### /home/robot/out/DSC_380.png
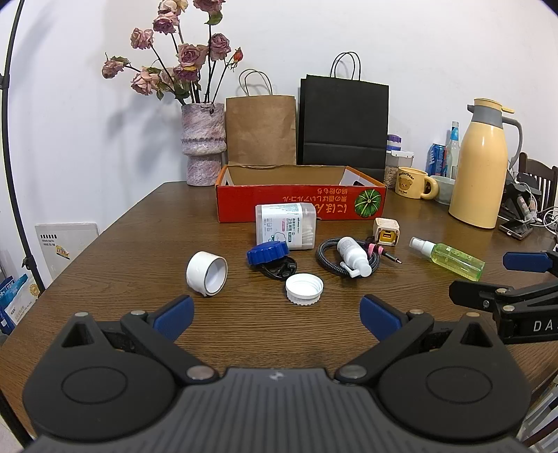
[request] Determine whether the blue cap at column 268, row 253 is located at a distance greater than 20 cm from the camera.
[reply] Yes.
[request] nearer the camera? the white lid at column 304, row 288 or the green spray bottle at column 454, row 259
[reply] The white lid, I think.
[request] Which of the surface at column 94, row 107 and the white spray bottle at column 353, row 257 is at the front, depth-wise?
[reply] That would be the white spray bottle at column 353, row 257.
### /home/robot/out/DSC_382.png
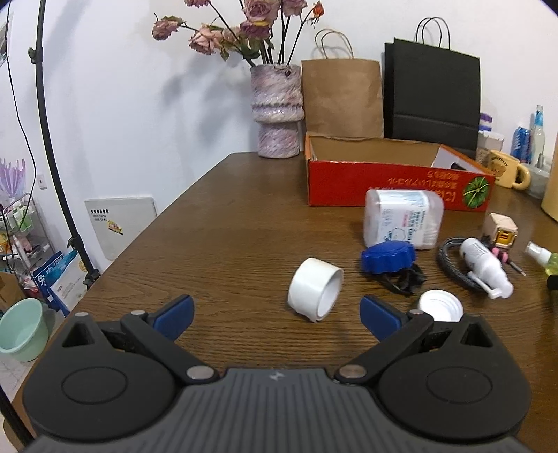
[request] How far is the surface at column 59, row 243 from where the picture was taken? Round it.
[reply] The depth is 117 cm.
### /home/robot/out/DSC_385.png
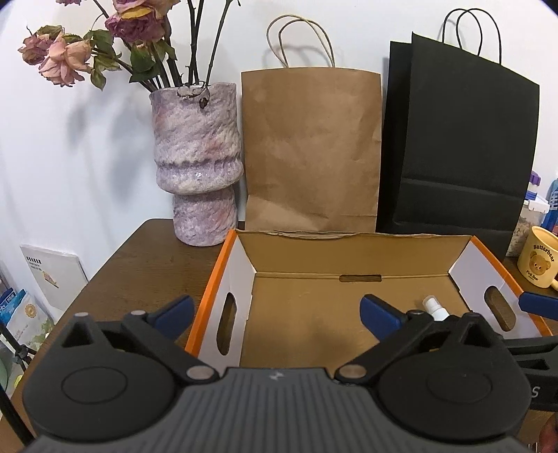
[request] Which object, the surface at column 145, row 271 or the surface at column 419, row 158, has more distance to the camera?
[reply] The farther one is the surface at column 145, row 271.
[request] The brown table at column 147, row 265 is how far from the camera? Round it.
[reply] Its depth is about 36 cm.
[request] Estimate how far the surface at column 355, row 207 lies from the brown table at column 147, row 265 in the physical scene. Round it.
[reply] approx 33 cm
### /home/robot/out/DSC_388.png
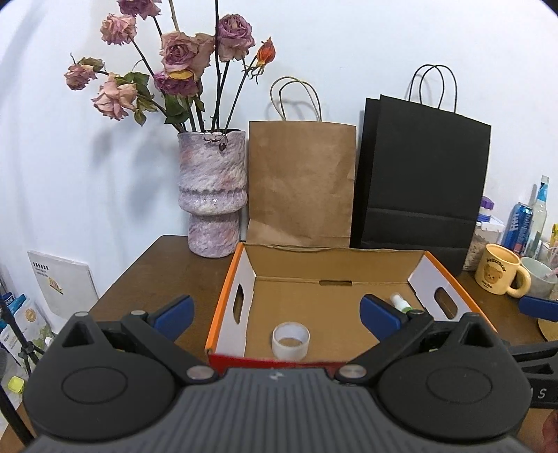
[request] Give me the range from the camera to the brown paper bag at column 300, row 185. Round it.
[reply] I'd say 49 cm.
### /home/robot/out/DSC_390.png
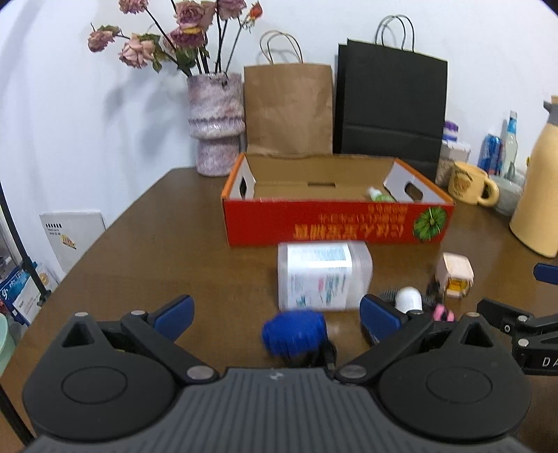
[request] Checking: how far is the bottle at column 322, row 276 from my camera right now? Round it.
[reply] 22 cm, roughly.
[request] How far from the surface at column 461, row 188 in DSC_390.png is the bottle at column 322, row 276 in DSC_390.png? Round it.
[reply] Just about 51 cm.
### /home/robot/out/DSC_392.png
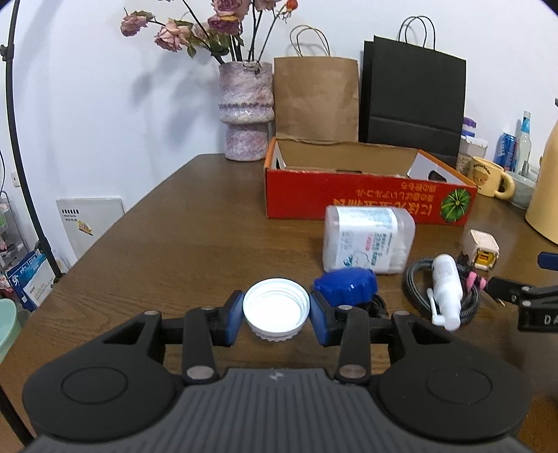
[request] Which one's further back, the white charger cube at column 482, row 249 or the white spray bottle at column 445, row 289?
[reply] The farther one is the white charger cube.
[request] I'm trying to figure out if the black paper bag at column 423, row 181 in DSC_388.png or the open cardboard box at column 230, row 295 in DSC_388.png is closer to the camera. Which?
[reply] That would be the open cardboard box.
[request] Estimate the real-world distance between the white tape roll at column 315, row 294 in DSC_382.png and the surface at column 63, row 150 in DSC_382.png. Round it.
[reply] The distance is about 129 cm.
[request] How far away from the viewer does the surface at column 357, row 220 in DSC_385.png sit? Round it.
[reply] The depth is 39 cm.
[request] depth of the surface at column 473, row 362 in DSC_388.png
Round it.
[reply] It's about 5 cm away.
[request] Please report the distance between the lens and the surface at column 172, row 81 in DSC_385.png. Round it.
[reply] The depth is 31 cm.
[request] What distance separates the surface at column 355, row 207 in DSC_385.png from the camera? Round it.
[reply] The depth is 38 cm.
